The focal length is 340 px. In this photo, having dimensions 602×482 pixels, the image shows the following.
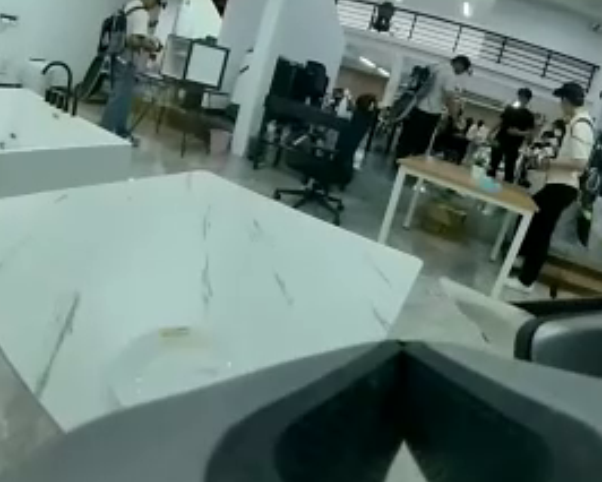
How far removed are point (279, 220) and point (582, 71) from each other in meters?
5.578

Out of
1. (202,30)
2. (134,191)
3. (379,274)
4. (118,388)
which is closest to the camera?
(118,388)

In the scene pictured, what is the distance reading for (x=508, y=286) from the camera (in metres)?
2.355

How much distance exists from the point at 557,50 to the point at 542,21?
1.737ft

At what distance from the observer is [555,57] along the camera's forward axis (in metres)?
3.642

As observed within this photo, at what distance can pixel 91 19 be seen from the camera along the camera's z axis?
4364 millimetres

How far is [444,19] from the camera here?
4.009 metres

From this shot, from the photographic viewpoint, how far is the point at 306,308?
561 millimetres

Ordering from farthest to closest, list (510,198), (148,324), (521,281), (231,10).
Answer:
1. (231,10)
2. (521,281)
3. (510,198)
4. (148,324)

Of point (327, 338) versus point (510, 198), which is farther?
point (510, 198)

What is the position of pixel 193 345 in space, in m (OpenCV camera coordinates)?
(-0.136, 0.131, 0.443)

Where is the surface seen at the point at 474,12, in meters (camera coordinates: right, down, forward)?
(2.409, -3.332, 3.797)

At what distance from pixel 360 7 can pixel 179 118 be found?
3.124 metres

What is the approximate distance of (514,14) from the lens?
3.612 metres

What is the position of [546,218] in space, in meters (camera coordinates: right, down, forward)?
(1.860, -0.107, 2.181)

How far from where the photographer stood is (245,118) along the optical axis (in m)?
4.161

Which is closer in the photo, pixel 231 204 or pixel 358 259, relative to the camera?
pixel 358 259

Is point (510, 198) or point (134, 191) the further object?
point (510, 198)

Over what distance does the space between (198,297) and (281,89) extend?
4.511m

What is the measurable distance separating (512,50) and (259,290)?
5.357m

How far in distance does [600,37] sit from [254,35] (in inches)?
207.52

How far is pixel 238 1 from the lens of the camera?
4.111m

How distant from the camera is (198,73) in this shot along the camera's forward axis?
3.431 m
